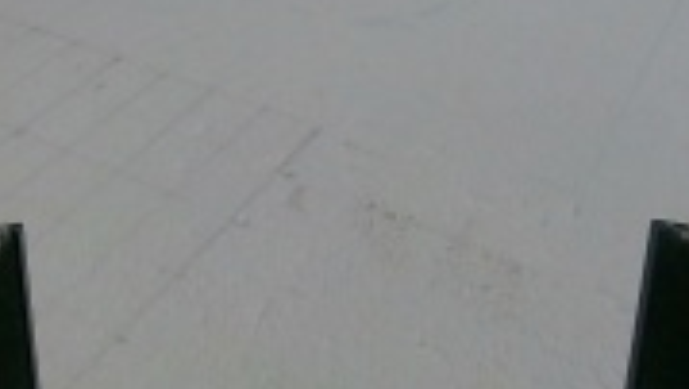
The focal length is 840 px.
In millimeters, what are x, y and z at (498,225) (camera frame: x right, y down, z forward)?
(39, 8, 225)

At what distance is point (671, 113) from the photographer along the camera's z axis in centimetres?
26.8

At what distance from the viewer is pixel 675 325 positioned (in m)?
0.096

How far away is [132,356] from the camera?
0.607 feet

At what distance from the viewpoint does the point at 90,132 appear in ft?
0.812

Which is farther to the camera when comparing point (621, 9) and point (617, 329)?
point (621, 9)

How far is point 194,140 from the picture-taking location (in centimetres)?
24.7

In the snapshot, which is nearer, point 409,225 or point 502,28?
point 409,225

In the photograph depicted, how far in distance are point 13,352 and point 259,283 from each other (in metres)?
0.115

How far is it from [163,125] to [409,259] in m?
0.089

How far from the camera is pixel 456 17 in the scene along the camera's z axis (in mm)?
308

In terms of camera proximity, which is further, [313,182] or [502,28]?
[502,28]

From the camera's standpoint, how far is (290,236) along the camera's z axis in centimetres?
21.8

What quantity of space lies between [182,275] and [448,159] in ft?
0.280

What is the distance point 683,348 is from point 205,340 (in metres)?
0.119

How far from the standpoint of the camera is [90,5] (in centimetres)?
30.7

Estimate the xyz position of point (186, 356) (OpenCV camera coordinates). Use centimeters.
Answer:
(-3.6, 3.7, 18.6)

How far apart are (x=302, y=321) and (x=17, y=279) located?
0.353 ft

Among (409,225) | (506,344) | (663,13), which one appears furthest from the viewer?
(663,13)

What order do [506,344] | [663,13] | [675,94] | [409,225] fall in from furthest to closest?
[663,13] → [675,94] → [409,225] → [506,344]

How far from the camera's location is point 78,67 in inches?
10.84

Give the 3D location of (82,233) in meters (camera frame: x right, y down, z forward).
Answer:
(-0.069, 0.010, 0.215)

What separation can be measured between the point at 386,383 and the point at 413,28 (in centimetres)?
15.4
